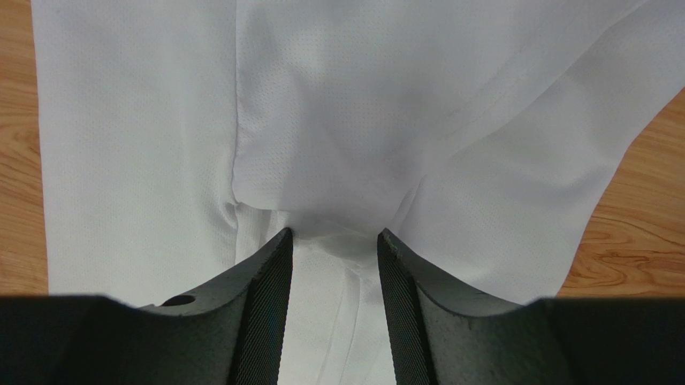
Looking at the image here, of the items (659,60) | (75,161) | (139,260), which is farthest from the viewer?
(139,260)

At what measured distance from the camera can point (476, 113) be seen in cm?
14.0

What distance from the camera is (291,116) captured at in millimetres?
141

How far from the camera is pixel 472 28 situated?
0.13 meters

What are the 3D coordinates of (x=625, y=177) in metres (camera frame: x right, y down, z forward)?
(0.127, -0.006, 0.151)

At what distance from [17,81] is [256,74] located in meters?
0.10

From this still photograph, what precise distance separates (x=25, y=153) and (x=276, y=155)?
0.12 meters

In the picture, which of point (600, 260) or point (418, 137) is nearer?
point (418, 137)

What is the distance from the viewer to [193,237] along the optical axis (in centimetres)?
17.0

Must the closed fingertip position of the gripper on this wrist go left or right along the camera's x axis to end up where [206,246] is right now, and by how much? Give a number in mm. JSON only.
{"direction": "left", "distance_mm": 65}

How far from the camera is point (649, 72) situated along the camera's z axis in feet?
0.44

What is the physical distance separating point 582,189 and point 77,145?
0.23 meters

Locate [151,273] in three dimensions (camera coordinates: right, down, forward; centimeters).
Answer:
(-9.9, 4.3, 18.1)

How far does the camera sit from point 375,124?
0.14 m

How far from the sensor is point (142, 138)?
15.2 cm

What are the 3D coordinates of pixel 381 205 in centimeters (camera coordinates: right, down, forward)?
(2.0, 0.6, 15.7)

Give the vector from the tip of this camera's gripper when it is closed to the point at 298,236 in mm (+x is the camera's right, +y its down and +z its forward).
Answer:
(-18, 5, 17)

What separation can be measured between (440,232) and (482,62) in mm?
77

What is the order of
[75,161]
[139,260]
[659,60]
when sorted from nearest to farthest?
[659,60] → [75,161] → [139,260]

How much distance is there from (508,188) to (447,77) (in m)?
0.06

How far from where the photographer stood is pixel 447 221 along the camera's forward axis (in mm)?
162

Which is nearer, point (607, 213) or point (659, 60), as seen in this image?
point (659, 60)

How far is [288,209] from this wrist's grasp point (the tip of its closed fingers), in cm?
2.5

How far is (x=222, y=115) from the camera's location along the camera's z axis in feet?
0.47

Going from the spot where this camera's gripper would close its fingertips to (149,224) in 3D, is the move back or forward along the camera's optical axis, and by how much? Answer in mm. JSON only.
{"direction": "forward", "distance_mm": 20}
